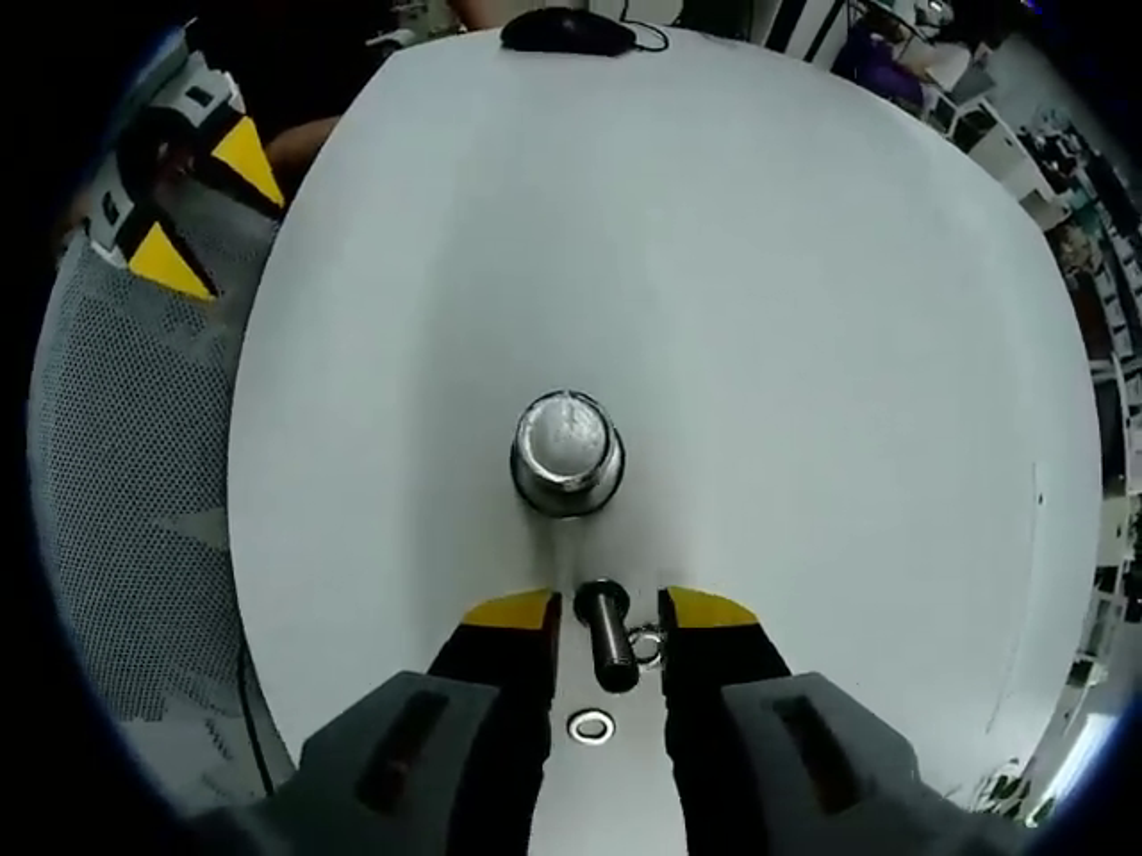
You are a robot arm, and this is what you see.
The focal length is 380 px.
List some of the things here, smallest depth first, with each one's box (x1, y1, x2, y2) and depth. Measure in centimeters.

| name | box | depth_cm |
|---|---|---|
| black metal bolt | [575, 580, 639, 694] | 9.2 |
| silver metal ring | [567, 708, 616, 745] | 11.7 |
| silver metal ring | [628, 624, 666, 672] | 12.4 |

